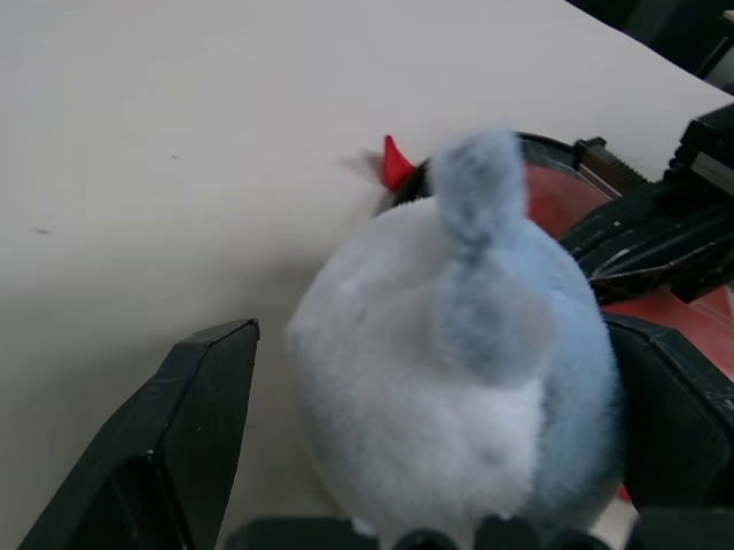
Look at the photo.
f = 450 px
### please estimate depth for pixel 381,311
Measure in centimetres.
Roughly 7.4 centimetres.

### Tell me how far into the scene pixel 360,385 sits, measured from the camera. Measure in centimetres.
I'd say 7.2 centimetres.

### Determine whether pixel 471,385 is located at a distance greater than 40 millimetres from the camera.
Yep

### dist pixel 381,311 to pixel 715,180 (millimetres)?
Roughly 135 millimetres.

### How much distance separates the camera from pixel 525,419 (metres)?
Depth: 0.069 metres.

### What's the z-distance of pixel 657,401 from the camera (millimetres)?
Its depth is about 73 millimetres.

